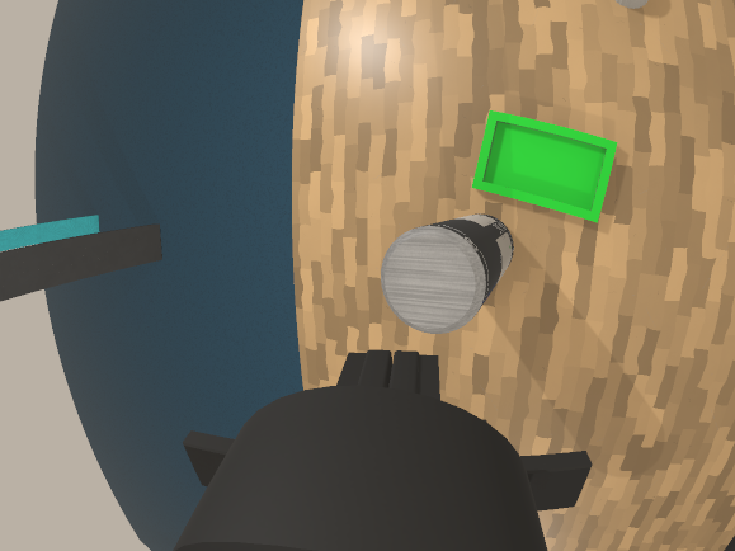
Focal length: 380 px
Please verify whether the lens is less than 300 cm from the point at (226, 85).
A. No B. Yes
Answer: B
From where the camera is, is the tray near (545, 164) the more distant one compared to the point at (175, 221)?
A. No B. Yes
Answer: A
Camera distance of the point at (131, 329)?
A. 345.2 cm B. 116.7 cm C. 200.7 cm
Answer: C
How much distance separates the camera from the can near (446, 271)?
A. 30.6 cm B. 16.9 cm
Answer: B
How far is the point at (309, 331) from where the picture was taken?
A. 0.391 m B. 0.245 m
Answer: A
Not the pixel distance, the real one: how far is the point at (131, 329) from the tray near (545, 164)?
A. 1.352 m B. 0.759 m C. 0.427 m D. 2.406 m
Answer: D
